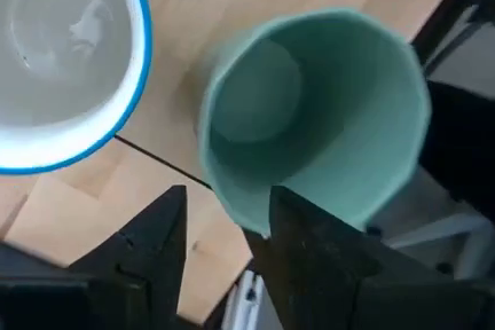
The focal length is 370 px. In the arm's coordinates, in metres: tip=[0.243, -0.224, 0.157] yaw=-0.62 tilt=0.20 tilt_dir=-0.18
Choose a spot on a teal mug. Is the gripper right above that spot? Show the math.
Teal mug: at (312, 117)
Where the gripper would land: (215, 172)
Gap right in the image ≈ 0.072 m
Gap up in the image ≈ 0.002 m
Image right, in the arm's axes = (cos(yaw), sin(yaw)) = (cos(-0.62), sin(-0.62)) = (0.814, -0.581)
Image up, in the arm's axes = (-sin(yaw), cos(yaw)) = (0.581, 0.814)
Move = gap right · image right + gap up · image up = 0.072 · (0.814, -0.581) + 0.002 · (0.581, 0.814) = (0.060, -0.040) m
New position = tip + move = (0.243, -0.224) + (0.060, -0.040) = (0.303, -0.264) m
Length of the move = √(0.060² + (-0.040)²) = 0.072 m
Lined up (within 0.02 m)? 0.072 ≥ 0.02, so no
